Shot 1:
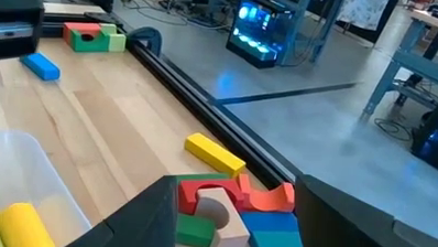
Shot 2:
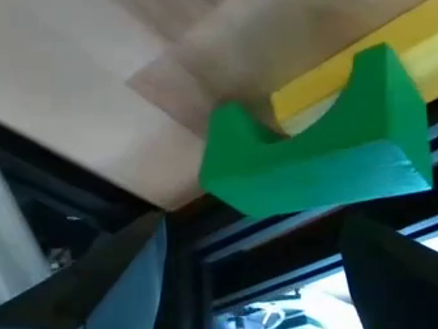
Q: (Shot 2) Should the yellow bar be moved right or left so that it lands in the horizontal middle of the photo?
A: left
